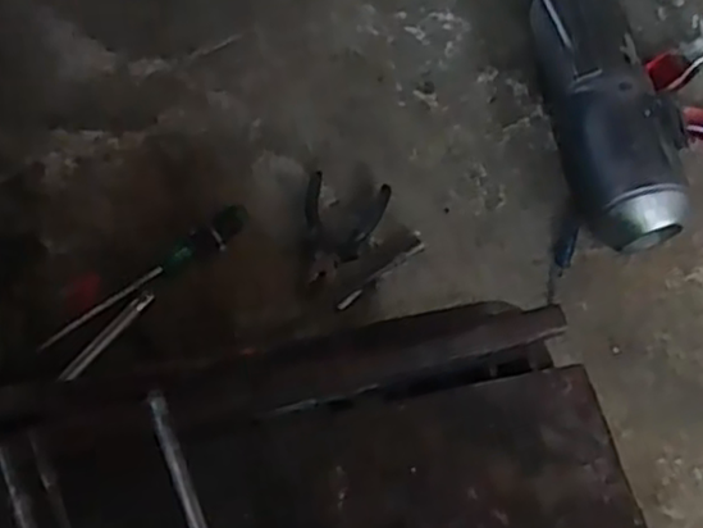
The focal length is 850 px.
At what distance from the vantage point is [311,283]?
91.4 centimetres

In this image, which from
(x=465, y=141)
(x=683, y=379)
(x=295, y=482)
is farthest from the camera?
(x=465, y=141)

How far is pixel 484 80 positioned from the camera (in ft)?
3.474

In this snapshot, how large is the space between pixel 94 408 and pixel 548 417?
10.94 inches

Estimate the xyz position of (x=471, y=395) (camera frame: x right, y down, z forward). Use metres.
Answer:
(0.076, 0.083, 0.536)

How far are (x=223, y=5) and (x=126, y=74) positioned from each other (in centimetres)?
15.4

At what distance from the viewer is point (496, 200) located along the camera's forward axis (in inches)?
38.64

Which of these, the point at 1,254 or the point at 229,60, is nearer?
the point at 1,254

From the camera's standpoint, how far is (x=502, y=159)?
1003 millimetres

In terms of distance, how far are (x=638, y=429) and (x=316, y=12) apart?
64.3cm

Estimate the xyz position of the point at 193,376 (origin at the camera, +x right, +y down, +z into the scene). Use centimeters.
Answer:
(-10.1, 7.2, 55.0)

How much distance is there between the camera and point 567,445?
20.60 inches

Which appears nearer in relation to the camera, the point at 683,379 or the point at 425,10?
the point at 683,379

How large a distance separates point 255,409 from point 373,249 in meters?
0.423

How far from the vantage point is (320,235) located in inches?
37.02

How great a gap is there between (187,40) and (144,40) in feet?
0.242

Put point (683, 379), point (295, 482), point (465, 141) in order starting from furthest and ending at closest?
point (465, 141) → point (683, 379) → point (295, 482)

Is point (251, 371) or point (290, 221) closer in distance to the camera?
point (251, 371)

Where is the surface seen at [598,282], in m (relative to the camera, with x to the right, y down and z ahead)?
(0.273, 0.021, 0.930)

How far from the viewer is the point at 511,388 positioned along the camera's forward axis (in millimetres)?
539

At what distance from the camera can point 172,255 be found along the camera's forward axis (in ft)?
3.034

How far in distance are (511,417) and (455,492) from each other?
6.0 centimetres

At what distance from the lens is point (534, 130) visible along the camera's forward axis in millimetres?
1023
